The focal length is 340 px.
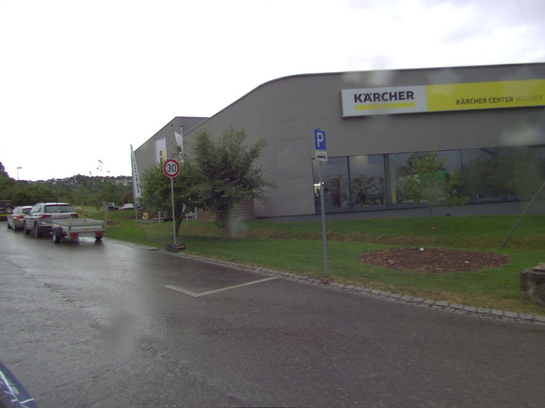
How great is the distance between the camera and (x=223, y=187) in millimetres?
11986

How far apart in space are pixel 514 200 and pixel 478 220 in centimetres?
493

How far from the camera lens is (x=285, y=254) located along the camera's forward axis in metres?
9.72

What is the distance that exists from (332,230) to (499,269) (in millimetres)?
8185

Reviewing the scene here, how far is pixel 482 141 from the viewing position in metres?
19.5

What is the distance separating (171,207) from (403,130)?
13579 millimetres

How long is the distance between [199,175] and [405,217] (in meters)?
12.1

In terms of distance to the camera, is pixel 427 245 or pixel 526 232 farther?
pixel 526 232

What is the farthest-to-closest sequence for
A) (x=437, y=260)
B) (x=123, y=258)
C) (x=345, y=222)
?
(x=345, y=222) → (x=123, y=258) → (x=437, y=260)

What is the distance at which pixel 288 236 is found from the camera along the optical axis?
1546 cm

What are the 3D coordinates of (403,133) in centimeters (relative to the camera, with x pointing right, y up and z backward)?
(737, 388, -1930)

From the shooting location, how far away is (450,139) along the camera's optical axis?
1939 centimetres

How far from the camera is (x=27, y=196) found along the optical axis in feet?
123

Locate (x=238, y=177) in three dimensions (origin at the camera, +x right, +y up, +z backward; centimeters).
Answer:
(-129, 99, -1294)

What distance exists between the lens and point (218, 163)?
1187 cm

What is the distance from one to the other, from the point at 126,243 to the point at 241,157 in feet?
19.0

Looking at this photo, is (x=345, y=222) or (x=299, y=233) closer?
(x=299, y=233)

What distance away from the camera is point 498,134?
19.6 meters

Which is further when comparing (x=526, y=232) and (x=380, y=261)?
(x=526, y=232)

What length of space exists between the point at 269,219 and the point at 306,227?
410cm

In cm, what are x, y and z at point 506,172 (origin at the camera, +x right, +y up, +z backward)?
(1597, 209, -2337)

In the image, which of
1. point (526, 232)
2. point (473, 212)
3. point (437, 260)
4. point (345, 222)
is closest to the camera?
point (437, 260)

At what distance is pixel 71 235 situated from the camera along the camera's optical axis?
12953mm
